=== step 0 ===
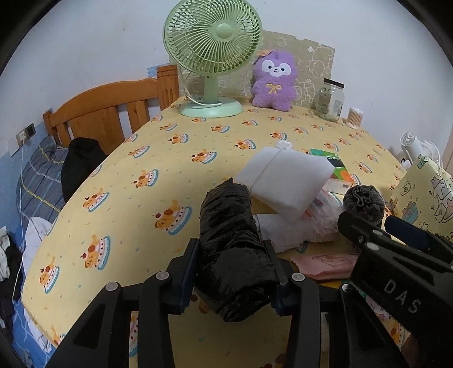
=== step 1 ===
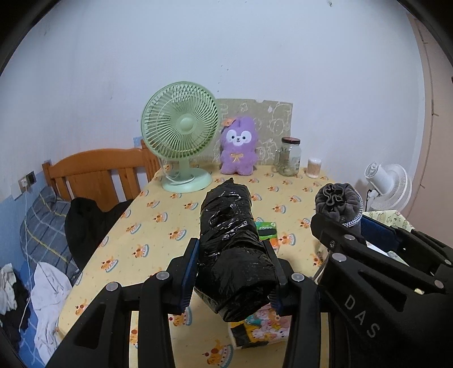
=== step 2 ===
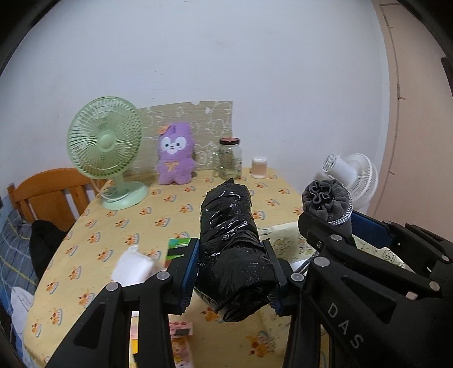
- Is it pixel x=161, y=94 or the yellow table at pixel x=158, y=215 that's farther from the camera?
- Pixel x=161, y=94 is more distant.
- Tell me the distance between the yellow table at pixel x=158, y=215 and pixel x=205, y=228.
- About 0.358 metres apart.
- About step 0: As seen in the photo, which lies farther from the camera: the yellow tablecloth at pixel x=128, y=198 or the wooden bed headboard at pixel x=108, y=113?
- I think the wooden bed headboard.
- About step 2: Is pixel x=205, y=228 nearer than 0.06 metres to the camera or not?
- No
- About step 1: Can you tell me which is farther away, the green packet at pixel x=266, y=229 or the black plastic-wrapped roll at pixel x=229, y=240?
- The more distant is the green packet.
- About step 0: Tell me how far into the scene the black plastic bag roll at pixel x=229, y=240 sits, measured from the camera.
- I'd say 0.101 metres.
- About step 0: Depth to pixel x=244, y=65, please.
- 0.317 metres from the camera.
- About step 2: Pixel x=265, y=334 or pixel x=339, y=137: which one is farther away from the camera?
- Pixel x=339, y=137 sits farther back.
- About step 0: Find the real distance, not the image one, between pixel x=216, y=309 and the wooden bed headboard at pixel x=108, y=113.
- About 0.843 metres.
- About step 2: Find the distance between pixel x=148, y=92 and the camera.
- About 0.511 metres from the camera.
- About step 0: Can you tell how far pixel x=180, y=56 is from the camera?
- Its depth is about 0.247 metres.
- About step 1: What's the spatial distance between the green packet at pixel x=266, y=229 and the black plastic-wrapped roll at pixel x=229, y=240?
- I get 0.251 metres.
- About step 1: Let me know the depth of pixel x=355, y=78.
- The depth is 0.500 metres.
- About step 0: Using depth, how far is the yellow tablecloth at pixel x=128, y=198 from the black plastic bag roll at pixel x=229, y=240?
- They're about 0.146 metres apart.
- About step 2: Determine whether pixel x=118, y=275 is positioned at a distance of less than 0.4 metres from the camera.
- Yes
